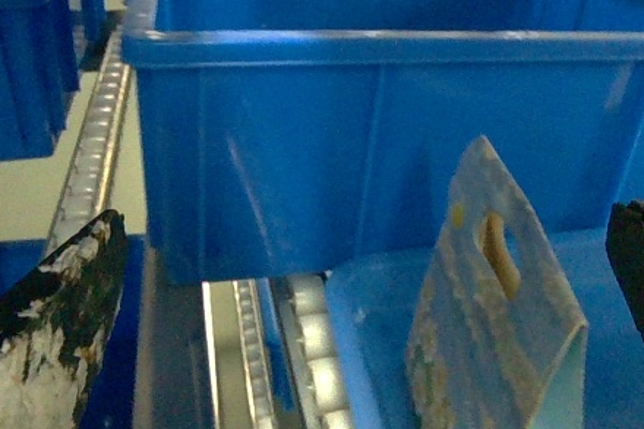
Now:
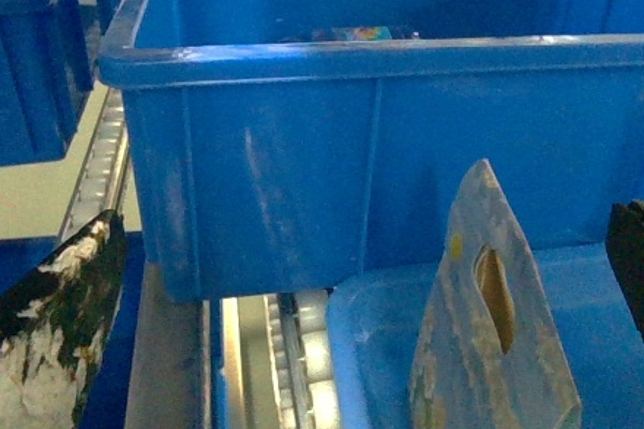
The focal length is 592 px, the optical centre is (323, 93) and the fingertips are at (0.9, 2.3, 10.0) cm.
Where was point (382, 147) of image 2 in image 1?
[382, 132]
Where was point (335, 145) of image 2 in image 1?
[338, 130]
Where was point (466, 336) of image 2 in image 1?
[468, 294]
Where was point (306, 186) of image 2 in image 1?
[309, 170]
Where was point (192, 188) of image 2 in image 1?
[202, 168]
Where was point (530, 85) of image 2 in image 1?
[516, 77]
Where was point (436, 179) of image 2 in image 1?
[430, 166]
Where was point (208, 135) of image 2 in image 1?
[221, 116]
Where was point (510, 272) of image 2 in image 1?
[512, 230]
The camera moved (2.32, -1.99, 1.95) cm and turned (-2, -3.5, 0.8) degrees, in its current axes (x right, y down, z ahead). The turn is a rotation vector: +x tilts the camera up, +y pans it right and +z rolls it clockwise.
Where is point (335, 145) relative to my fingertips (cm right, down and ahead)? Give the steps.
Same point in image 1: (338, 130)
Lens distortion: small
Corrected for the turn = (338, 130) rotated by (2, 3.5, -0.8) degrees = (375, 109)
Disparity in x = 375 - 335 = 40 px
Pixels from centre = 375 - 323 = 52 px
Depth = (focal length * move right - pixels from centre * move ahead) / disparity = (592 * 2.32 - 52 * 1.95) / 40 = (1373.44 - 101.4) / 40 = 1272.04 / 40 = 31.8 cm
Right of the camera = (x - centre x) * depth / focal length = (335 - 323) * 31.8 / 592 = 0.6 cm
Down from the camera = (y - centre y) * depth / focal length = (145 - 93) * 31.8 / 592 = 2.8 cm
Offset = (right, down, depth) - fingertips = (0.6, 2.8, 31.8) - (0.9, 2.3, 10.0) = (-0.3, 0.5, 21.8) cm
Between the fingers? no
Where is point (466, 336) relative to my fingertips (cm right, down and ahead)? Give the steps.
Same point in image 1: (468, 294)
Lens distortion: small
Corrected for the turn = (468, 294) rotated by (2, 3.5, -0.8) degrees = (508, 272)
Disparity in y = 272 - 336 = -64 px
Pixels from centre = 272 - 93 = 179 px
Depth = (focal length * move down - pixels from centre * move ahead) / disparity = (592 * (-1.99) - 179 * 1.95) / (-64) = (-1178.08 - 349.05) / (-64) = -1527.13 / (-64) = 23.9 cm
Right of the camera = (x - centre x) * depth / focal length = (466 - 323) * 23.9 / 592 = 5.8 cm
Down from the camera = (y - centre y) * depth / focal length = (336 - 93) * 23.9 / 592 = 9.8 cm
Offset = (right, down, depth) - fingertips = (5.8, 9.8, 23.9) - (0.9, 2.3, 10.0) = (4.9, 7.5, 13.9) cm
Between the fingers? no
